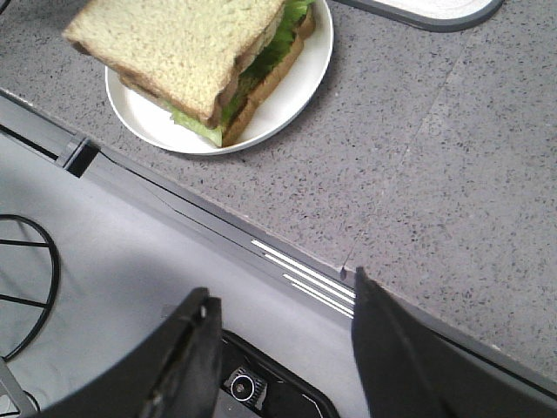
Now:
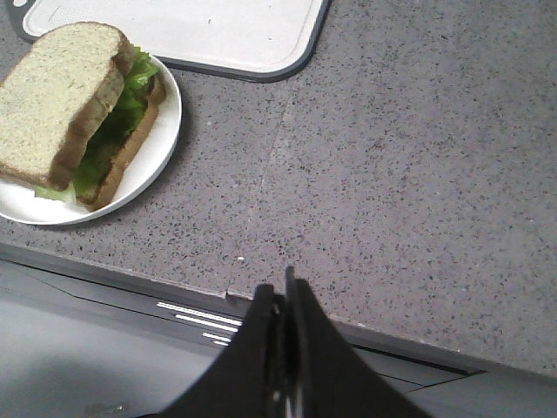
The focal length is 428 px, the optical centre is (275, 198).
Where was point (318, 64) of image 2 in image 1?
[507, 19]
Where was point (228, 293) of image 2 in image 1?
[344, 268]
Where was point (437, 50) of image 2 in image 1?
out of view
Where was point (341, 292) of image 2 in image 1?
[479, 303]
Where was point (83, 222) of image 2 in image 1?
[208, 156]
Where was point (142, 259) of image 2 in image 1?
[260, 208]
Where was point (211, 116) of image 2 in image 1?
[361, 62]
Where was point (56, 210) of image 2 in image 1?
[183, 137]
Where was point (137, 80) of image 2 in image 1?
[296, 9]
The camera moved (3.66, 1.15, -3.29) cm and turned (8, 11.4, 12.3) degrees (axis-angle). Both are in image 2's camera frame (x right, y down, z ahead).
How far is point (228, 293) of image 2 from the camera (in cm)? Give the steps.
Match in image 1: (344, 268)
Lens distortion: small
With the camera's turn undone = (344, 268) rotated by (-8, -11.4, -12.3) degrees = (280, 322)
Disparity in x = 280 - 228 = 52 px
Pixels from centre = 280 - 275 = 5 px
Depth = (focal length × move right - pixels from centre × move ahead) / disparity = (428 × 3.66 - 5 × (-3.29)) / 52 = (1566.48 - (-16.45)) / 52 = 1582.93 / 52 = 30.4 cm
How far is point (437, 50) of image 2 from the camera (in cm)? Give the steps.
Match in image 1: out of view, so can't triangulate
Depth ≈ 38.7 cm
